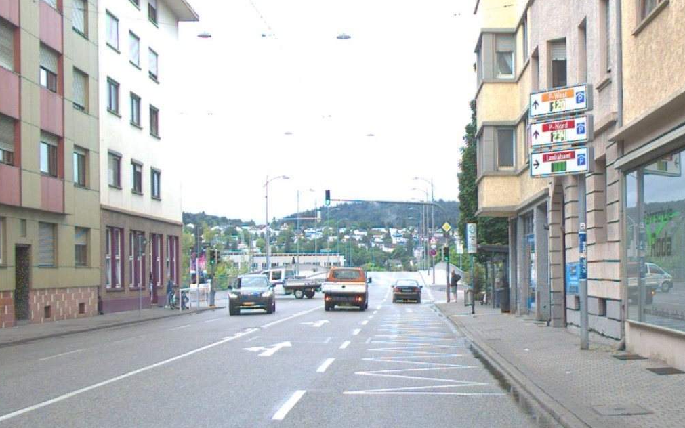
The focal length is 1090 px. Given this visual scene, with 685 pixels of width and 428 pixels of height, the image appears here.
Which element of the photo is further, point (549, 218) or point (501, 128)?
point (501, 128)

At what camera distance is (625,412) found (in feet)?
39.1

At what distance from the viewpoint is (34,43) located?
38.4 meters

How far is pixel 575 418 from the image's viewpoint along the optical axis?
1170 centimetres

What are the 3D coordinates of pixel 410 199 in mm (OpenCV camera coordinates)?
(3969, -819, 63819)

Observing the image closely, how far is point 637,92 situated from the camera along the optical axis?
19.1 metres

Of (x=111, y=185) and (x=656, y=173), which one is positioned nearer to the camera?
(x=656, y=173)

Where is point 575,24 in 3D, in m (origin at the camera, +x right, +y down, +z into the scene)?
(5.60, -4.37, 26.19)

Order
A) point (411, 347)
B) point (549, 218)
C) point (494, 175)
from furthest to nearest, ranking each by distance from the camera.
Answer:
point (494, 175) → point (549, 218) → point (411, 347)

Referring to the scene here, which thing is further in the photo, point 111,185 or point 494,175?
point 111,185

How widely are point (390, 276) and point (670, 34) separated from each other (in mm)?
48230

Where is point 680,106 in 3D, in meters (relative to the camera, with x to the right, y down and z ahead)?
(4.85, -1.48, 15.48)

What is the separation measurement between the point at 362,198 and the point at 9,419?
5169cm

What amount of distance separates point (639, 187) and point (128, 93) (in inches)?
1472

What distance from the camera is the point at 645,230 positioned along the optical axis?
68.1 ft

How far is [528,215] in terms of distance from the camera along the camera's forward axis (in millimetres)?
38277

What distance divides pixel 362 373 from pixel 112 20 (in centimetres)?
3545

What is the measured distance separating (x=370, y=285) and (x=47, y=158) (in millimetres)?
16883

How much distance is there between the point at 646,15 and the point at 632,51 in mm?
711

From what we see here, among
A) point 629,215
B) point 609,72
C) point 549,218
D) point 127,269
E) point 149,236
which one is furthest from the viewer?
point 149,236

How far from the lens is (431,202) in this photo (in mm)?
63707

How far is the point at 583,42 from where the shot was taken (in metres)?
25.3

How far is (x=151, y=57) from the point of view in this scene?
189ft
